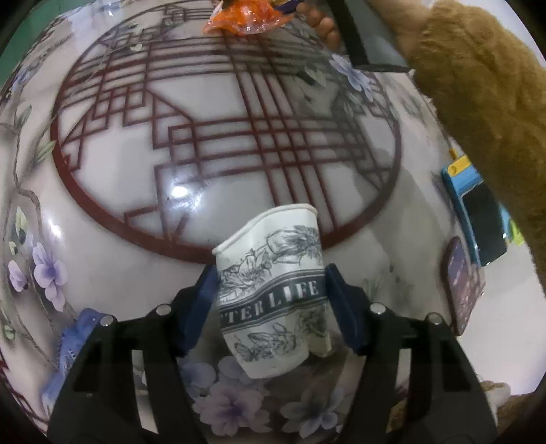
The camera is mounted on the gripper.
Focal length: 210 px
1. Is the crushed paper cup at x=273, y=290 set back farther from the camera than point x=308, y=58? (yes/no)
No
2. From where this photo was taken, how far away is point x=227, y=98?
~15.8 cm
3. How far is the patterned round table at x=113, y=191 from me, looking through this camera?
~11.3 cm
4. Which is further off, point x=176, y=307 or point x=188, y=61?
Point x=188, y=61
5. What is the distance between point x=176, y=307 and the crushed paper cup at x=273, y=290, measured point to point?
~4.6 cm
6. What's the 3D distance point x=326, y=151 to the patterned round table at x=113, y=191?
~17.4 cm
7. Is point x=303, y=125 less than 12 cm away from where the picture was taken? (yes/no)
No
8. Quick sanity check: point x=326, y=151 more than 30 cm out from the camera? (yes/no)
No
